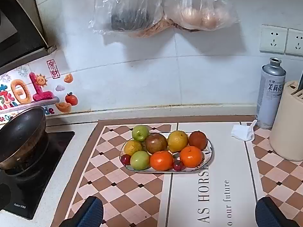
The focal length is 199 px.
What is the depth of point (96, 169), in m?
0.592
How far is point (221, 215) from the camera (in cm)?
45.2
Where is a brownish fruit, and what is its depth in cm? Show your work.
Position in the image: (156, 143)
Endpoints: (144, 145), (166, 140)
Apparent span = sqrt((166 - 144)^2 + (145 - 140)^2) = 23 px
True span ≈ 6.5 cm
Depth = focal length * true span / apparent span = 199 * 6.5 / 23 = 56.2 cm
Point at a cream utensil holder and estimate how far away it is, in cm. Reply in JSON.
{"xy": [299, 126], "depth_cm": 46.1}
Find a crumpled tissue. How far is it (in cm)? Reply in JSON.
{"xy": [243, 132], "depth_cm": 63.6}
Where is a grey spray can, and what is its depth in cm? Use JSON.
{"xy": [270, 92], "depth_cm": 55.6}
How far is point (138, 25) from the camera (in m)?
0.434
